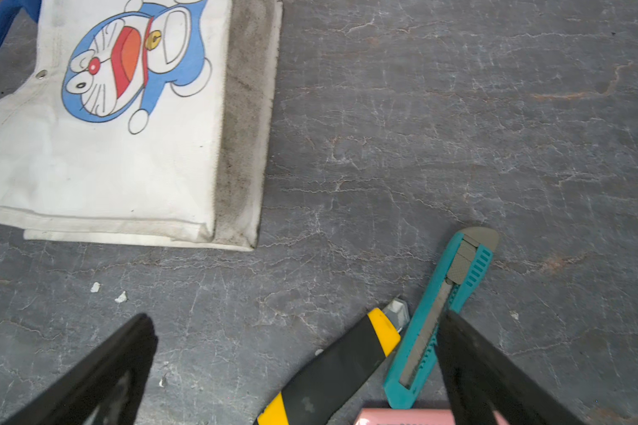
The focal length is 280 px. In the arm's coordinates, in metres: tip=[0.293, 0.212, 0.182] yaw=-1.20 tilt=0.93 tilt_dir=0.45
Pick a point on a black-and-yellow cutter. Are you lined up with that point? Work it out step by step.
Black-and-yellow cutter: pixel (334, 366)
Going straight down, the gripper lands at: (312, 326)
Gap right in the picture ≈ 0.018 m
Gap up in the picture ≈ -0.026 m
Picture right, in the arm's axes = (cos(yaw), sin(yaw)) = (cos(-1.20), sin(-1.20)) = (0.362, -0.932)
Picture up, in the arm's axes = (-sin(yaw), cos(yaw)) = (0.932, 0.362)
Move = gap right · picture right + gap up · picture up = 0.018 · (0.362, -0.932) + (-0.026) · (0.932, 0.362) = (-0.018, -0.026) m
Goal = tip + move = (0.293, 0.212) + (-0.018, -0.026) = (0.275, 0.186) m
Length of the move = √((-0.018)² + (-0.026)²) = 0.032 m
Lined up (within 0.02 m)? 0.032 ≥ 0.02, so no
